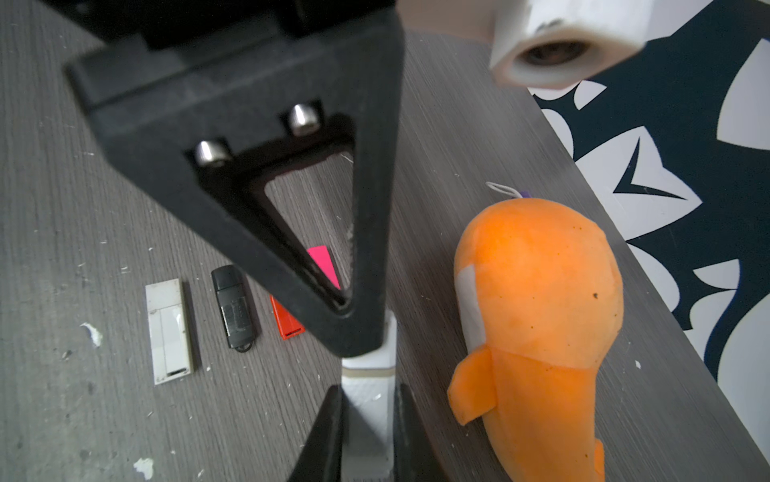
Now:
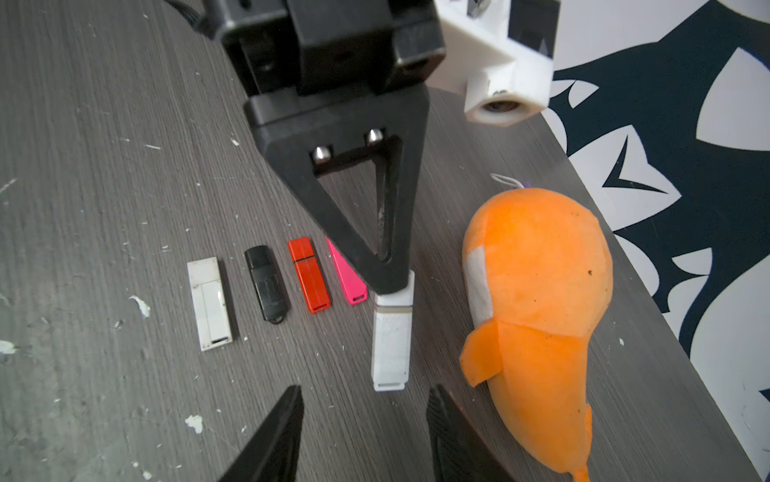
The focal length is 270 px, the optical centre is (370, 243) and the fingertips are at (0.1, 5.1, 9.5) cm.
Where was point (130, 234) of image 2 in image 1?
[86, 255]
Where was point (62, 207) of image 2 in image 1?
[14, 227]
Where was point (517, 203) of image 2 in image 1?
[512, 215]
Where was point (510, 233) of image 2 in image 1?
[503, 250]
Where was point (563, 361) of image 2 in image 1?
[567, 397]
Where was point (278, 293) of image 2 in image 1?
[246, 317]
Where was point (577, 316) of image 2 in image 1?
[582, 345]
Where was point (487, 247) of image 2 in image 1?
[478, 266]
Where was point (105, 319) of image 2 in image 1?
[51, 350]
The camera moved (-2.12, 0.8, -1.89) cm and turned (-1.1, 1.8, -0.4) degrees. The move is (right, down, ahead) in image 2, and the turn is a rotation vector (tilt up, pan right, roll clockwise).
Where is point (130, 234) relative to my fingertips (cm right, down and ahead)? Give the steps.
Same point in image 1: (86, 255)
Lens distortion: small
Without the rotation = (86, 255) rotated by (1.1, -1.8, 0.4) degrees = (68, 248)
Shift in x = 68 - 130 = -62 px
Pixels from centre = 68 - 370 = -302 px
Depth = (focal length · move right - pixels from centre · move ahead) / shift = (270 · (-2.12) - (-302) · (-1.89)) / (-62) = (-572.4 - 570.78) / (-62) = -1143.18 / (-62) = 18.4 cm
Right of the camera = (x - centre x) · depth / focal length = (130 - 370) · 18.4 / 270 = -16.4 cm
Down from the camera = (y - centre y) · depth / focal length = (234 - 243) · 18.4 / 270 = -0.6 cm
From the fingertips = (right, down, depth) - fingertips = (-16.4, -0.6, 18.4) - (0.1, 5.1, 9.5) = (-16.5, -5.7, 8.9) cm
If I closed now, would that point be between the fingertips? no
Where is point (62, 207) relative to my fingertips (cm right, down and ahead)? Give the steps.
Same point in image 1: (14, 227)
Lens distortion: small
Without the rotation = (14, 227) rotated by (1.1, -1.8, 0.4) degrees = (-11, 218)
Shift in x = -11 - 62 = -73 px
Pixels from centre = -11 - 370 = -381 px
Depth = (focal length · move right - pixels from centre · move ahead) / shift = (270 · (-2.12) - (-381) · (-1.89)) / (-73) = (-572.4 - 720.09) / (-73) = -1292.49 / (-73) = 17.7 cm
Right of the camera ≈ -20.3 cm
Down from the camera ≈ -2.2 cm
From the fingertips = (right, down, depth) - fingertips = (-20.3, -2.2, 17.7) - (0.1, 5.1, 9.5) = (-20.4, -7.3, 8.2) cm
If I closed now, would that point be between the fingertips? no
